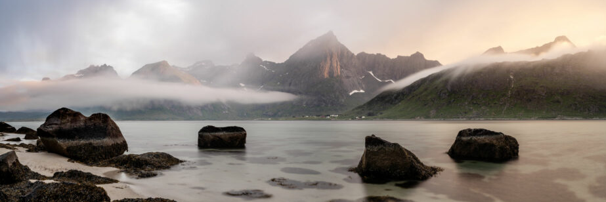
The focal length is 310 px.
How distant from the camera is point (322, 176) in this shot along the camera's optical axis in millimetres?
22323

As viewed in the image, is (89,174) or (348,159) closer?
(89,174)

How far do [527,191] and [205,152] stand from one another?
3161cm

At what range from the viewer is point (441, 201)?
15108 mm

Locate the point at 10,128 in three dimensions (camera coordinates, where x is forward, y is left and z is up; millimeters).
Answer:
(79952, 74873, -7197)

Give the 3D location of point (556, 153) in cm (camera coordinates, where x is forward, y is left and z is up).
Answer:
(3414, -2846, -588)

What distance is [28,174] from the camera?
1643 centimetres

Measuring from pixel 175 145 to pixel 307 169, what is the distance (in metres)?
31.5

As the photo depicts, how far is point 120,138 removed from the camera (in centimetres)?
2952

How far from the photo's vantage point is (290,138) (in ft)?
220

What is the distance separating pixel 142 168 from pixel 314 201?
1471 cm

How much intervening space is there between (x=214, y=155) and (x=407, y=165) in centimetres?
2217

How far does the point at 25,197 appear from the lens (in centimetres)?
1092

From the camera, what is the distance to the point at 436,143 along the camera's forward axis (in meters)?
48.3

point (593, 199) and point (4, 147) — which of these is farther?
point (4, 147)

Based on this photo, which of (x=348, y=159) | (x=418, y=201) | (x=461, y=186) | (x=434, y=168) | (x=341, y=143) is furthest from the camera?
(x=341, y=143)

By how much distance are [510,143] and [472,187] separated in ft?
50.5

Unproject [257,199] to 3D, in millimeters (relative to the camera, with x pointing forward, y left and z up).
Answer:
(15708, 2330, -5001)

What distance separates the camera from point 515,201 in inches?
599

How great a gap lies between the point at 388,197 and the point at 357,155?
766 inches

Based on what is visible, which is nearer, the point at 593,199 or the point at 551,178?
the point at 593,199

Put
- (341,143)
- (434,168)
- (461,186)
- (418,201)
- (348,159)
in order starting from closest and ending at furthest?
(418,201)
(461,186)
(434,168)
(348,159)
(341,143)

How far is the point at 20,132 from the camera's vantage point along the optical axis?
7435 centimetres
